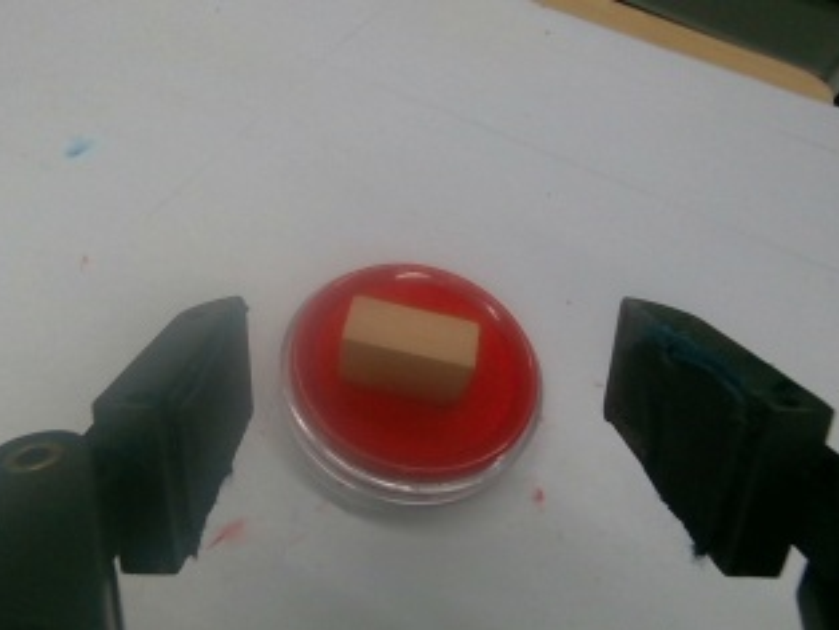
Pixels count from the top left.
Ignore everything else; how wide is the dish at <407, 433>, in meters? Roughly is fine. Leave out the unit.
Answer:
0.07
